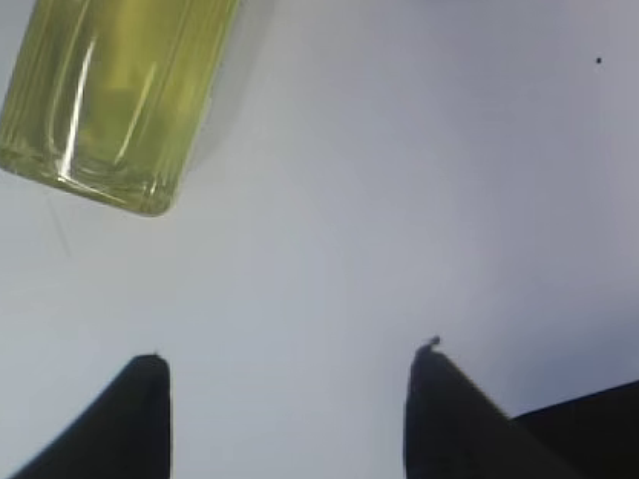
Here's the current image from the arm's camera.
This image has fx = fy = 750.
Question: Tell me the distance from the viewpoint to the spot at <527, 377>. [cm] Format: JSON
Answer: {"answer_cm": 32.9}

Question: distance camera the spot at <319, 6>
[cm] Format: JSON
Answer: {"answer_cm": 28.3}

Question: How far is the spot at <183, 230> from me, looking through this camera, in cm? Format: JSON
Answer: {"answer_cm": 29.4}

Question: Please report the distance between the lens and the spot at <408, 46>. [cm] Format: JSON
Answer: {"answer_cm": 29.1}

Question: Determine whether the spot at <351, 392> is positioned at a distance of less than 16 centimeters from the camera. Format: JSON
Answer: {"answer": false}

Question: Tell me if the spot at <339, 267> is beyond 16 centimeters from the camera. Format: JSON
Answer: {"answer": true}

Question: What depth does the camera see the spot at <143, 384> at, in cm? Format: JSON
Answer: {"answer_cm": 10.4}

